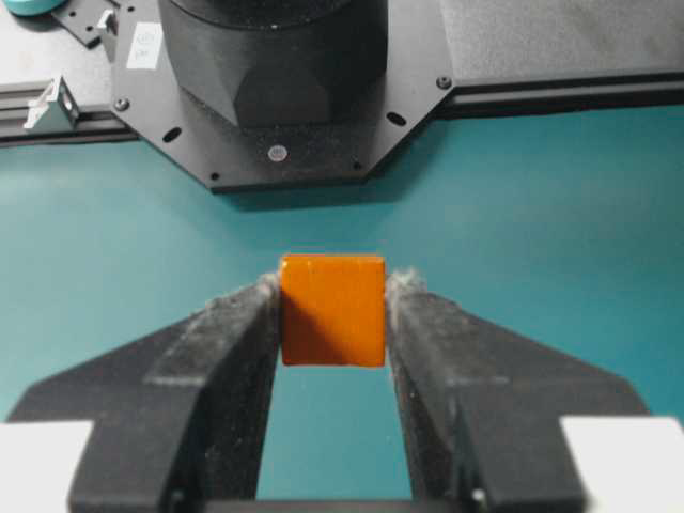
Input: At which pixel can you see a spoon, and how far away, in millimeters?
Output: Not visible.
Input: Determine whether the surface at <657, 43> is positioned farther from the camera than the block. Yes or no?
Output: Yes.
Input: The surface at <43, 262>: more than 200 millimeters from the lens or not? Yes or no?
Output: Yes.
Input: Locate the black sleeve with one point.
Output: Black sleeve not found.
